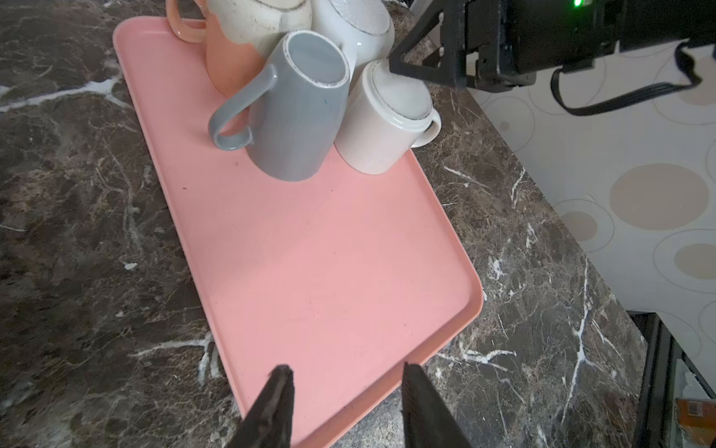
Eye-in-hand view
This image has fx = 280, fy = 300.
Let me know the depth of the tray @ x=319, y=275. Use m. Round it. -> It's 0.26 meters away.
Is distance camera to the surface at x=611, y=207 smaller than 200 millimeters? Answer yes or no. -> no
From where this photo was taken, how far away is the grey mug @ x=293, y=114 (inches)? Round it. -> Estimated at 8 inches.
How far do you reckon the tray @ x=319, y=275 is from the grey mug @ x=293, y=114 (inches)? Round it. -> About 5 inches apart.
